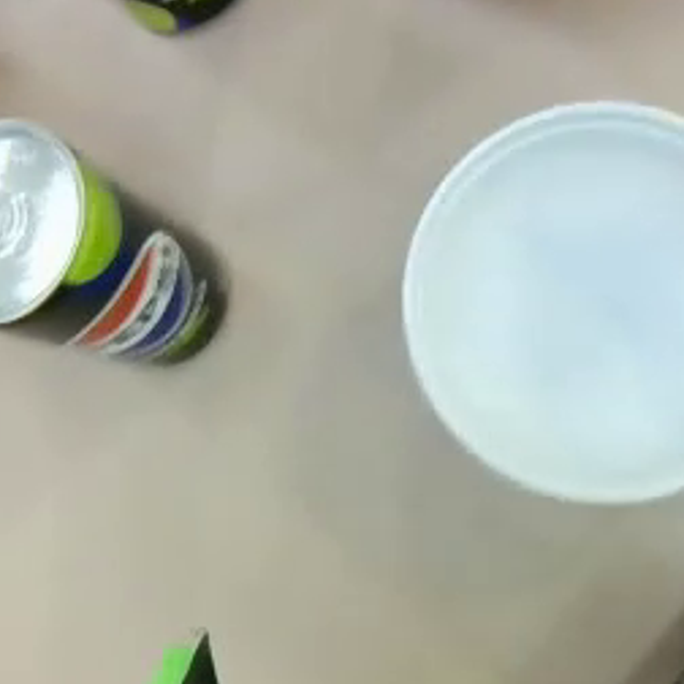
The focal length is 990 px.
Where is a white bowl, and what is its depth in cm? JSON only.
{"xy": [603, 297], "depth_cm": 31.3}
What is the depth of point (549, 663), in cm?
31.1
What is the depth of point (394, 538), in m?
0.317
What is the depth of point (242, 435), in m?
0.324
